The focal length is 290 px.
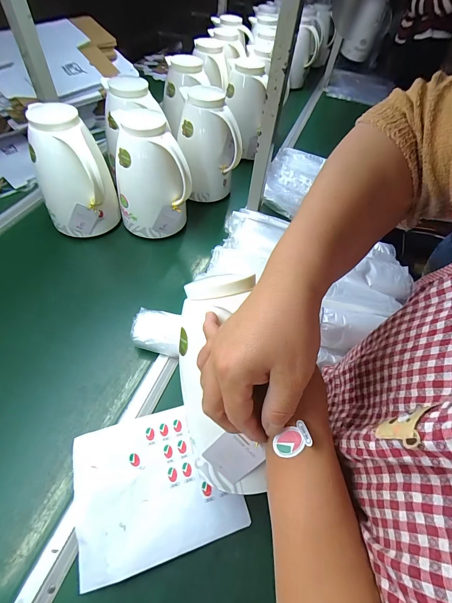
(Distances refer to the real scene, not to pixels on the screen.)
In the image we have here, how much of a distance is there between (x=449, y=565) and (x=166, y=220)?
27.21 inches

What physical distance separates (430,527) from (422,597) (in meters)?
0.031

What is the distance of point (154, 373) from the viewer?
536 mm

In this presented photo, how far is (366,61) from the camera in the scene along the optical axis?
1.892 metres

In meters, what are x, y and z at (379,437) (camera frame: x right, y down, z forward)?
(0.093, 0.082, 0.178)

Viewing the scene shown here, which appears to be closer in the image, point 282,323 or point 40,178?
point 282,323

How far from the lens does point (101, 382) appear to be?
523 mm

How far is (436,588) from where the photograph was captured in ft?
0.453

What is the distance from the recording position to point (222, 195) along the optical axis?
84.8 cm

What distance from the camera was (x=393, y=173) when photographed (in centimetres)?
23.8

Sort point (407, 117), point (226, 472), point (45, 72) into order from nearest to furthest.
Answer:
point (407, 117), point (226, 472), point (45, 72)

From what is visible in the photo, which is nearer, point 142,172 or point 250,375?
point 250,375

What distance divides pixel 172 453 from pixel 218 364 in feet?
1.089

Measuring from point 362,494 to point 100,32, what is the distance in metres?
1.394

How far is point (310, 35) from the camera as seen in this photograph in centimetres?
141.5

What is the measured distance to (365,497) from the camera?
0.201m

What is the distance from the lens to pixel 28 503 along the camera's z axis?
41.3 centimetres

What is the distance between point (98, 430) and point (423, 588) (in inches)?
17.56

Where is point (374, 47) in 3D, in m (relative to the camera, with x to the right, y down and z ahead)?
(0.941, -1.611, 1.855)

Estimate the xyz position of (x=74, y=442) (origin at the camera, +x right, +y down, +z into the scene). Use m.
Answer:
(-0.236, 0.219, 0.455)

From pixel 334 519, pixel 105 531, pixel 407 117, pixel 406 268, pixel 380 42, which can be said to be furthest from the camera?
pixel 380 42

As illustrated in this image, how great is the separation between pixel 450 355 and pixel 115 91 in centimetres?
80.6
